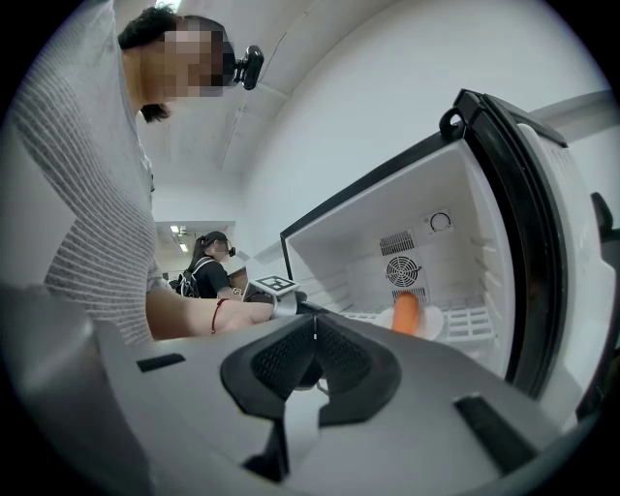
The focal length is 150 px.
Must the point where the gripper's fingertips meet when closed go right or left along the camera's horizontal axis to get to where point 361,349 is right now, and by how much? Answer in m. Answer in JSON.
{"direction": "right", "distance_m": 0.032}

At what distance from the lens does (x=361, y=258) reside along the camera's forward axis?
450mm

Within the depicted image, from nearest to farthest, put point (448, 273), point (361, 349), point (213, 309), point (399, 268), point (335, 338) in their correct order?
point (361, 349), point (335, 338), point (213, 309), point (448, 273), point (399, 268)

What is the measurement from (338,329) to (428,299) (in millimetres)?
370

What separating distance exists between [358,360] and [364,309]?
427mm

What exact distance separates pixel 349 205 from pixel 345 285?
327 millimetres

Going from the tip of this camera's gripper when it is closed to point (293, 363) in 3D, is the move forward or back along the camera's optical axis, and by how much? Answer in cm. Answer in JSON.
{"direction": "back", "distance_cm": 2.7}

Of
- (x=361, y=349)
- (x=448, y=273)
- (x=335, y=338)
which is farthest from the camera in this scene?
(x=448, y=273)

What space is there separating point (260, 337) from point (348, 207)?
22.2cm

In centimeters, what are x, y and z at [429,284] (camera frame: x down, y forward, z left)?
(10.0, 30.5, -29.5)

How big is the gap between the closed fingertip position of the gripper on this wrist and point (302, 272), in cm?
28.6

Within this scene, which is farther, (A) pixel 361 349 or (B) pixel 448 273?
(B) pixel 448 273

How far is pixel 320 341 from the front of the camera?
0.098 meters

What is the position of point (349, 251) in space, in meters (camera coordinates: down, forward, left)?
(0.023, 0.481, -0.124)

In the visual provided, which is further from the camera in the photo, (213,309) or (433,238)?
(433,238)

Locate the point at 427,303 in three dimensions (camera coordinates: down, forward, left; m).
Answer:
(0.153, 0.307, -0.298)

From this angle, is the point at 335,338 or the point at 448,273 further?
the point at 448,273

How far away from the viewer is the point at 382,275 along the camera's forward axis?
402 millimetres

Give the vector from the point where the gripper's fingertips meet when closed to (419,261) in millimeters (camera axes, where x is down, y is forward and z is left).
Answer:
(-11, 216, -280)

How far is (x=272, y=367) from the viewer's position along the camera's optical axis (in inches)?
2.54

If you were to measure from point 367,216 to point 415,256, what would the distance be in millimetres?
177

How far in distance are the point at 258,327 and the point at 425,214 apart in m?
0.403

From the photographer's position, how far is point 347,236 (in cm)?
43.1

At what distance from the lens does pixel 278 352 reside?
0.228ft

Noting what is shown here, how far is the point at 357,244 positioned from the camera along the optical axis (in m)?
0.454

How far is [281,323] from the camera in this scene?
0.089 meters

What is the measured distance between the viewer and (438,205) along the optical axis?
266mm
